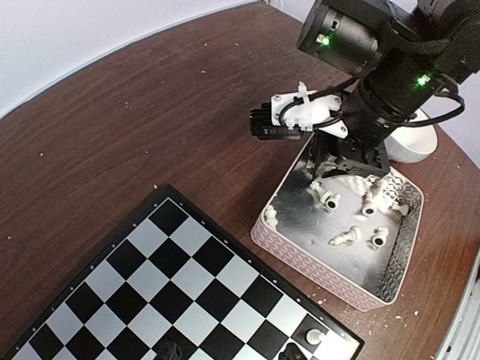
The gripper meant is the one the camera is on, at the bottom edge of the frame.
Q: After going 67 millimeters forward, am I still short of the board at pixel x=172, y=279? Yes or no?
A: yes
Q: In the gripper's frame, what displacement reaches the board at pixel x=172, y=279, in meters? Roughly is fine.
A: The fingertips will meet the board at pixel x=172, y=279 after a gripper-frame move of 0.06 meters to the left, 0.09 meters down and 0.15 meters forward.
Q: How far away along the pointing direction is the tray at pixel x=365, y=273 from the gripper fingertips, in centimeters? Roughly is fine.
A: That'd be 19 centimeters.
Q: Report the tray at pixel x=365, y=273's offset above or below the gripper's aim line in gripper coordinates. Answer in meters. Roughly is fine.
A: The up/down move of the end effector in its own frame that lines it up with the tray at pixel x=365, y=273 is 0.11 meters down.
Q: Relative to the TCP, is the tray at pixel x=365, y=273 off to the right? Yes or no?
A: yes
